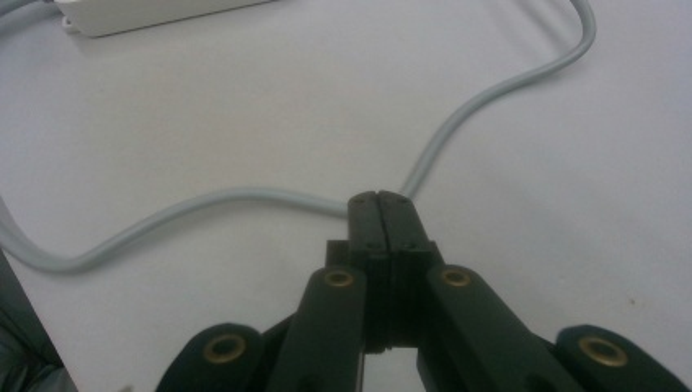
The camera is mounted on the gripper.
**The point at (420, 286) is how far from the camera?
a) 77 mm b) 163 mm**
a

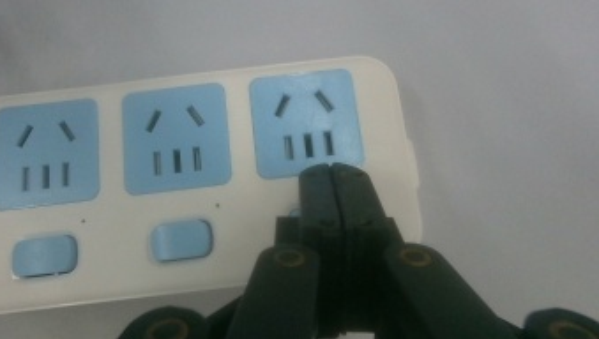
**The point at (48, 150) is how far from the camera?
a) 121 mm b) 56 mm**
a

